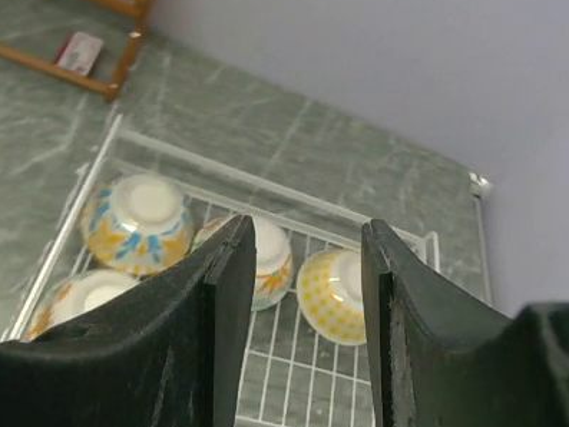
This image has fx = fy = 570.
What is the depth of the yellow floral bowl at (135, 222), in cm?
57.5
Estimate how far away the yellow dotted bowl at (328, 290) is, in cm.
65.2
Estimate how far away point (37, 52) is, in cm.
74.7
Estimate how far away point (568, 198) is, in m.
0.843
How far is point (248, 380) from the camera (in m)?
0.624
